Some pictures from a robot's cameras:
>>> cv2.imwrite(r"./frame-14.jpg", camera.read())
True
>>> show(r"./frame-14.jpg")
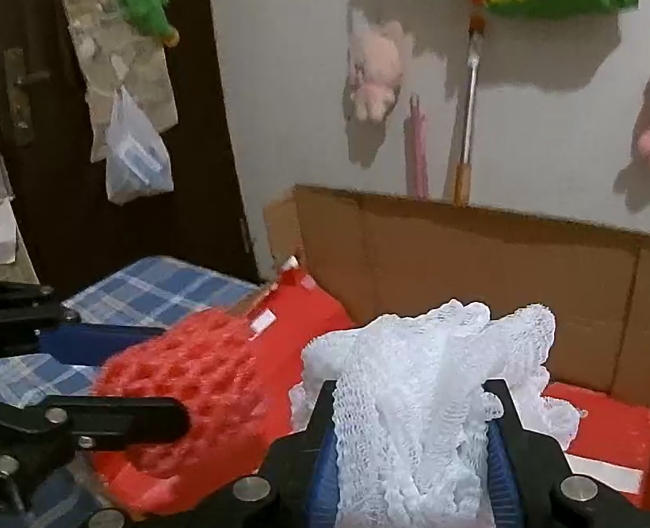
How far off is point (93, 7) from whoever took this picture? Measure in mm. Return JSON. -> {"answer_mm": 1150}
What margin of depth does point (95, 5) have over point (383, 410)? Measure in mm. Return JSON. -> {"answer_mm": 1049}
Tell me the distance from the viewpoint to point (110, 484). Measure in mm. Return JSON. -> {"answer_mm": 290}
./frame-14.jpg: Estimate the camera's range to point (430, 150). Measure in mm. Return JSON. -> {"answer_mm": 1277}
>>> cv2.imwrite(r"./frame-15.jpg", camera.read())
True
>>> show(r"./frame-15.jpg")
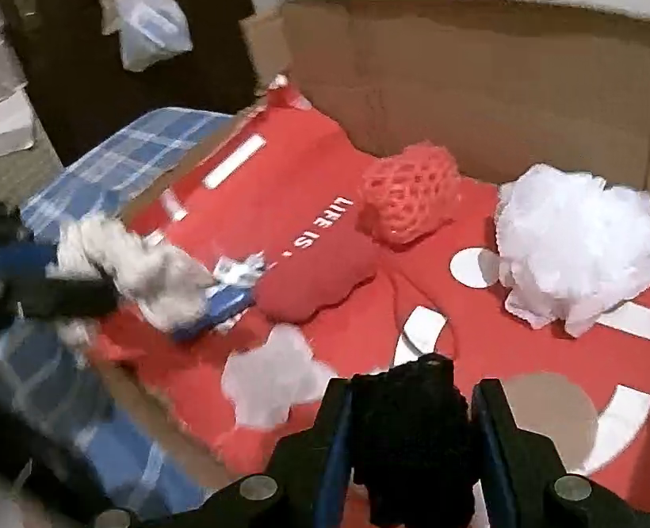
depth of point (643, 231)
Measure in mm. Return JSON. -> {"answer_mm": 198}
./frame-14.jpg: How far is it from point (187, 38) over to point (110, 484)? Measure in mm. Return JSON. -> {"answer_mm": 1518}
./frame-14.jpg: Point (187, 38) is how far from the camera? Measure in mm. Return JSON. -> {"answer_mm": 1475}
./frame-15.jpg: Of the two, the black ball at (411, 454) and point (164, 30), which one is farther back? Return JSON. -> {"answer": "point (164, 30)"}
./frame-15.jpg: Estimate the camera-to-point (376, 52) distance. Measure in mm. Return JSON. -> {"answer_mm": 323}
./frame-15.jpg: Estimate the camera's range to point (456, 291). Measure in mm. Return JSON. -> {"answer_mm": 277}
